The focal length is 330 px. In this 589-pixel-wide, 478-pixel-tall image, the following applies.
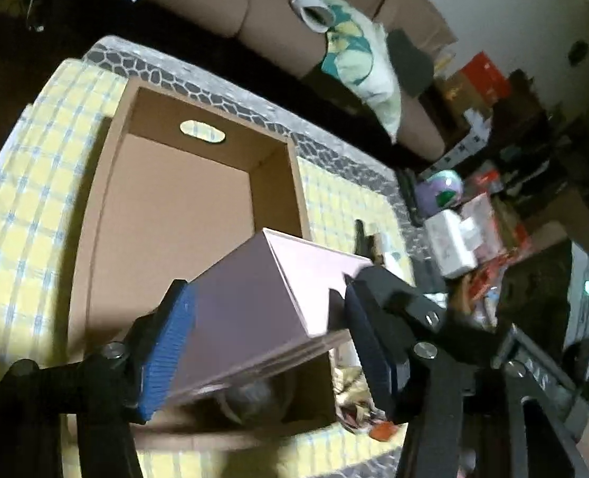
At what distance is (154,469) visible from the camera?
228 mm

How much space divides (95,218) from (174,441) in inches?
6.97

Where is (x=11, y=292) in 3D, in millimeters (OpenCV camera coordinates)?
(-252, 58, 209)

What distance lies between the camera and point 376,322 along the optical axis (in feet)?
0.327

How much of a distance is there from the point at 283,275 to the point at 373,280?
41 millimetres

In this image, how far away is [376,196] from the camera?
2.425ft

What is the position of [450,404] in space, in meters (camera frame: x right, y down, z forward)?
(0.037, 0.039, 0.063)

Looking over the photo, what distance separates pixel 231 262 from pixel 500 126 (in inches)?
107.77

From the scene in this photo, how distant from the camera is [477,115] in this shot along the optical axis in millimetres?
1936

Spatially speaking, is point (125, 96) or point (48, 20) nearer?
point (125, 96)

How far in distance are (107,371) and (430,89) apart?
2058mm

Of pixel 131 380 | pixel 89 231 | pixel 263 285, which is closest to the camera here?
pixel 131 380

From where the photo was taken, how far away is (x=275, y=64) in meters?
0.981

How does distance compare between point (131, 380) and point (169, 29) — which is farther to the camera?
point (169, 29)

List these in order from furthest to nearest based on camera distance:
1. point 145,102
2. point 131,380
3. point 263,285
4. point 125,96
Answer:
point 145,102, point 125,96, point 263,285, point 131,380

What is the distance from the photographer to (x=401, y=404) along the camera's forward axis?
0.242 ft

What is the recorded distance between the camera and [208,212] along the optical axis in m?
0.404

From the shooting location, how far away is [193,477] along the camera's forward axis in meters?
0.247

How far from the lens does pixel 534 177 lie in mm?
2659

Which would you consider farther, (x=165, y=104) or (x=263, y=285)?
(x=165, y=104)

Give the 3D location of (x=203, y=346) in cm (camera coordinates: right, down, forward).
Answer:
(-3.5, 4.3, 12.0)

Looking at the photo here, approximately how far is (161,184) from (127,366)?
1.109 feet

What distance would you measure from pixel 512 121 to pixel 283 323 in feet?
9.102
